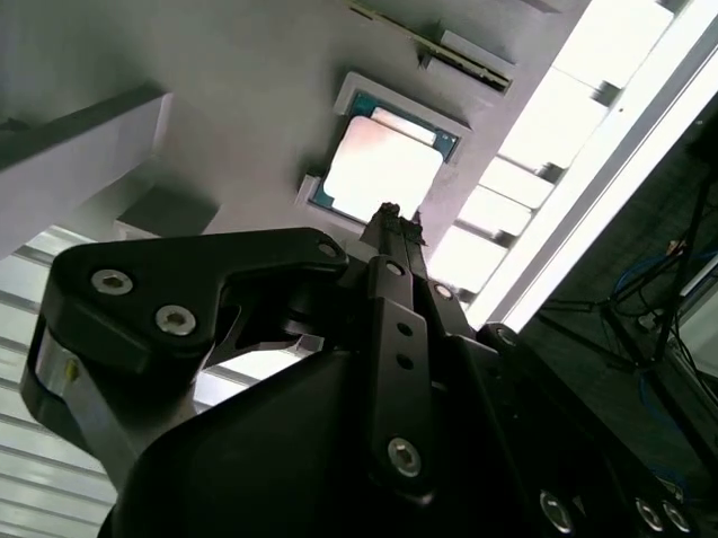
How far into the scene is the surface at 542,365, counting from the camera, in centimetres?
About 11.2 cm.
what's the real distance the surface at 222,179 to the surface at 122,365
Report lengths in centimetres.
About 16.0 cm.
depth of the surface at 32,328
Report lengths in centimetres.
About 27.8 cm.
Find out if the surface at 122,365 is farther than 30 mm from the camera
Yes.
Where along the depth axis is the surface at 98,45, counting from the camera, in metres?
About 0.186 m.
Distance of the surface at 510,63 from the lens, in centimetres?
About 16.4 cm.
